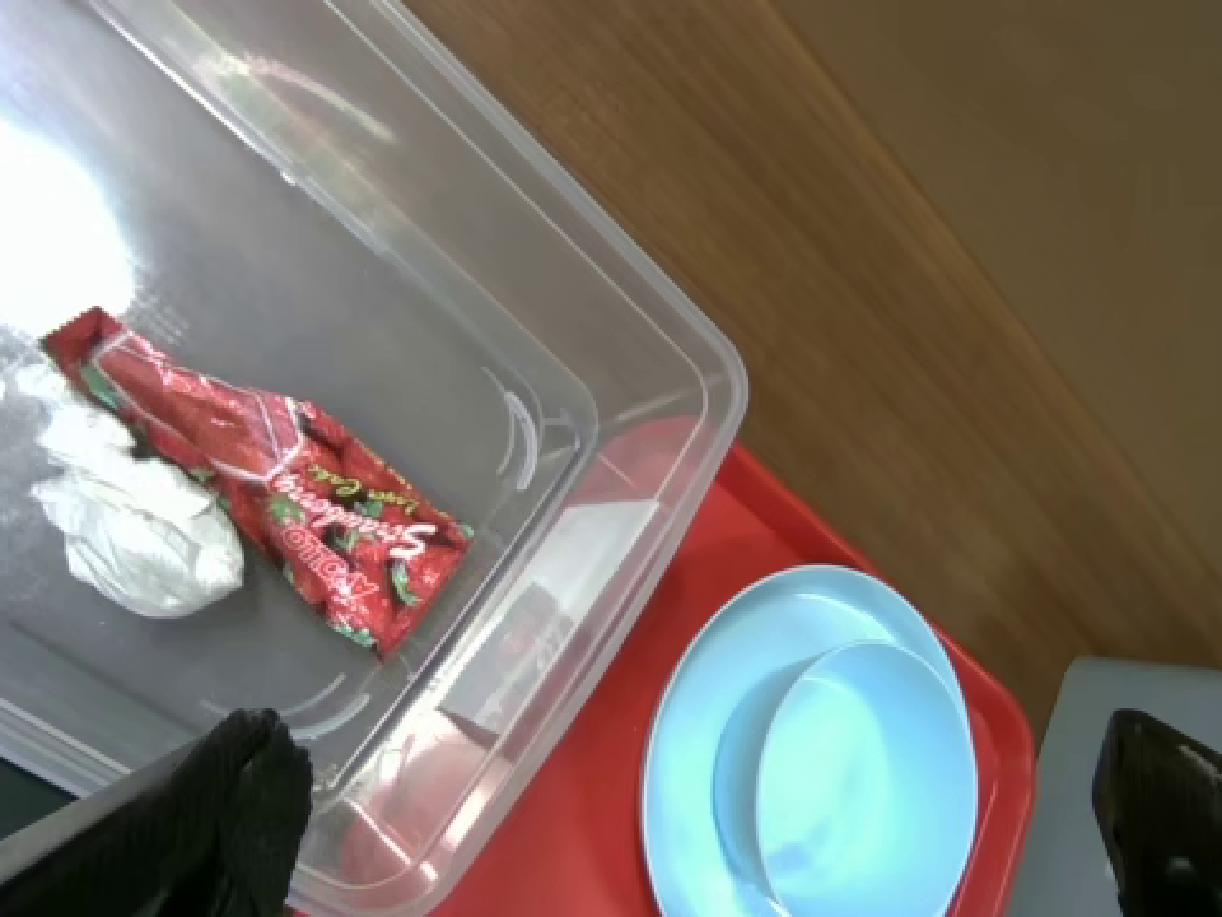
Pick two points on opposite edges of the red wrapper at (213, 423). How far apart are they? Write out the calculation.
Physical size ≈ 13.5 cm
Edge pixels: (83, 313), (428, 603)
Apparent size = √((428 - 83)² + (603 - 313)²) = 451 px
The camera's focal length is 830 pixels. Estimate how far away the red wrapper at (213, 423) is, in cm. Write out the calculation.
Depth = focal length · physical size / apparent size = 830 · 13.5 / 451 = 24.8 cm
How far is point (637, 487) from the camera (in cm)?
26.7
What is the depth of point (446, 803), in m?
0.207
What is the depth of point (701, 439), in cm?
25.7
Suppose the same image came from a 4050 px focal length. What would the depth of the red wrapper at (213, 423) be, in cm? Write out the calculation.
Depth = focal length · physical size / apparent size = 4050 · 13.5 / 451 = 121.2 cm
